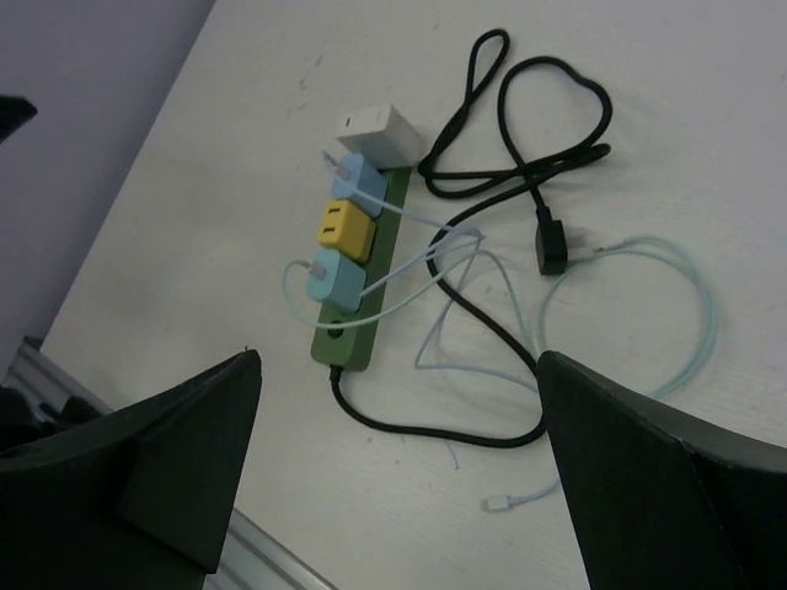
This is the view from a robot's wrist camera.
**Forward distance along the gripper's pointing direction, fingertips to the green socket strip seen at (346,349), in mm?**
150mm

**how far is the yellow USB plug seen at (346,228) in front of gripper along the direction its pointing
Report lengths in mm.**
217mm

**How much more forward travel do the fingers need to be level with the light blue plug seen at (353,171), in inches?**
10.4in

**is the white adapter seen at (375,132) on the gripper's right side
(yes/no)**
no

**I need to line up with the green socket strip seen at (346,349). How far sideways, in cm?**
4.7cm to the left

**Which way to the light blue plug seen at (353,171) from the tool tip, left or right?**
left

